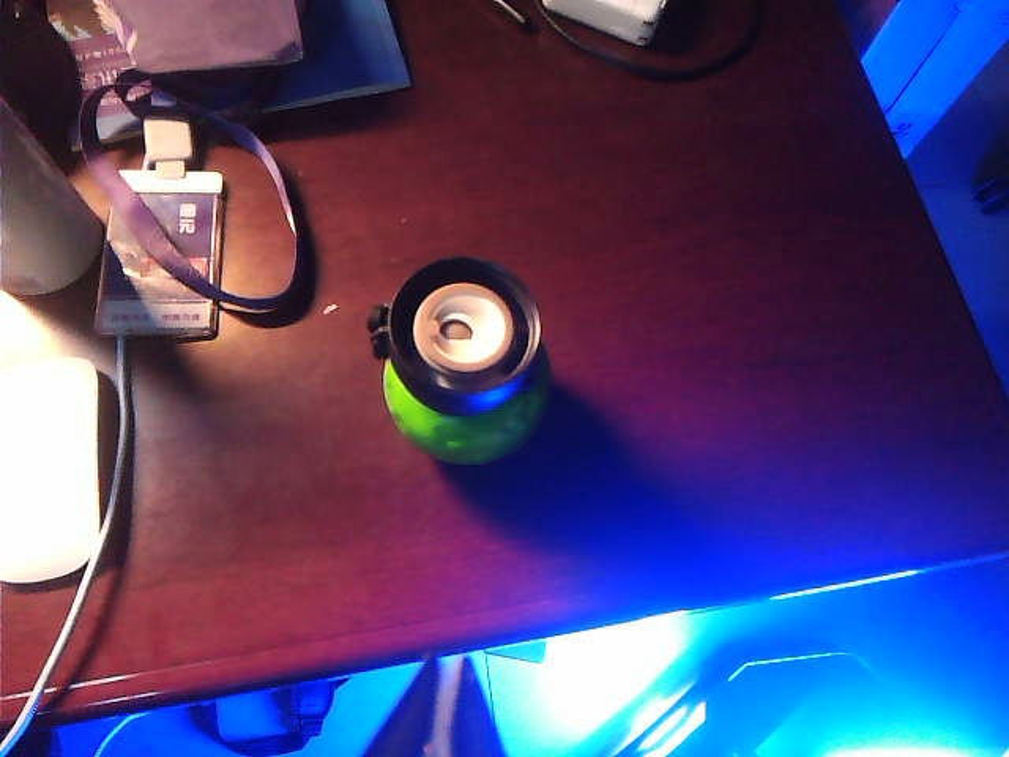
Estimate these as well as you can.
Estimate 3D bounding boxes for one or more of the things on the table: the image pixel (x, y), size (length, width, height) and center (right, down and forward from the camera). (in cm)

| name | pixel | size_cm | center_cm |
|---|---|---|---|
| green bottle | [467, 376] | [6.9, 6.8, 11.2] | [-1.9, 0.5, 33.6] |

